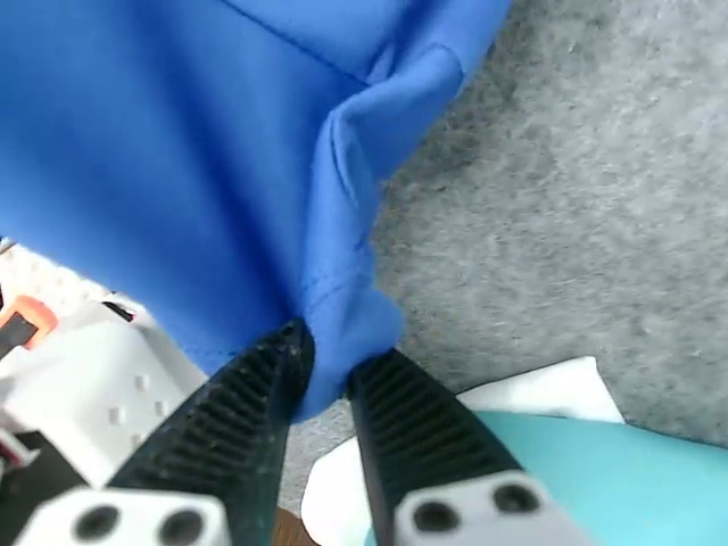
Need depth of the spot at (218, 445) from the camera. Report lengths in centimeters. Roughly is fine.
9 cm
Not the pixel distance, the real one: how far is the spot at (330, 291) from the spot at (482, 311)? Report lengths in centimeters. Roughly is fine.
9 cm
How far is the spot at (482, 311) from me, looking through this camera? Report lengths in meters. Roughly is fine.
0.19 m
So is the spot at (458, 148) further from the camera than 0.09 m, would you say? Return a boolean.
True
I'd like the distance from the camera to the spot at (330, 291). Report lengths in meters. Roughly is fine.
0.12 m
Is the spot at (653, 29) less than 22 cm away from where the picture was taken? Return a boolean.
True
